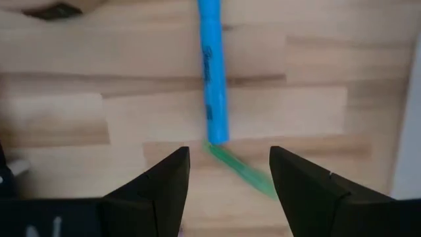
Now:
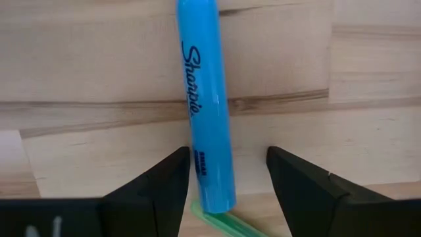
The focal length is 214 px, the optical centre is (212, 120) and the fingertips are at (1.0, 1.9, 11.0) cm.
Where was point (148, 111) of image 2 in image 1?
[180, 83]
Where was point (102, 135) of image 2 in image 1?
[151, 97]
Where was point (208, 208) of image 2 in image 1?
[213, 139]
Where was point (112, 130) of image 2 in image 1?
[158, 95]
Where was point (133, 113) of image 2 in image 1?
[170, 84]
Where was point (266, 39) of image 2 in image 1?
[248, 43]
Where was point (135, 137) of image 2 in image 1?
[172, 99]
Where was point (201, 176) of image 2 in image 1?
[209, 120]
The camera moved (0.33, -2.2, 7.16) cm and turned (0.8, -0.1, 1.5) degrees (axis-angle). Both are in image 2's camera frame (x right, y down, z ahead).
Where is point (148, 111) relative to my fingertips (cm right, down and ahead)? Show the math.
In image 1: (180, 83)
Lens distortion: small
Corrected for the turn = (180, 83) rotated by (-0.8, 0.1, -1.5) degrees = (180, 87)
Disparity in x = 180 − 148 = 32 px
Pixels from centre = 180 − 212 = -32 px
Depth = (focal length × move right − pixels from centre × move ahead) / disparity = (214 × 0.33 − (-32) × 7.16) / 32 = (70.62 − (-229.12)) / 32 = 299.74 / 32 = 9.4 cm
Right of the camera = (x − centre x) × depth / focal length = (148 − 212) × 9.4 / 214 = -2.8 cm
Down from the camera = (y − centre y) × depth / focal length = (111 − 120) × 9.4 / 214 = -0.4 cm
From the fingertips = (right, down, depth) − fingertips = (-2.8, -0.4, 9.4) − (1.0, 1.9, 11.0) = (-3.8, -2.3, -1.6) cm
Between the fingers? no
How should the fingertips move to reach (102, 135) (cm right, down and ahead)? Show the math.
In image 1: (151, 97)
Lens distortion: small
Corrected for the turn = (151, 97) rotated by (-0.8, 0.1, -1.5) degrees = (151, 102)
Disparity in x = 151 − 102 = 49 px
Pixels from centre = 151 − 212 = -61 px
Depth = (focal length × move right − pixels from centre × move ahead) / disparity = (214 × 0.33 − (-61) × 7.16) / 49 = (70.62 − (-436.76)) / 49 = 507.38 / 49 = 10.4 cm
Right of the camera = (x − centre x) × depth / focal length = (102 − 212) × 10.4 / 214 = -5.3 cm
Down from the camera = (y − centre y) × depth / focal length = (135 − 120) × 10.4 / 214 = 0.7 cm
From the fingertips = (right, down, depth) − fingertips = (-5.3, 0.7, 10.4) − (1.0, 1.9, 11.0) = (-6.3, -1.2, -0.6) cm
Between the fingers? no
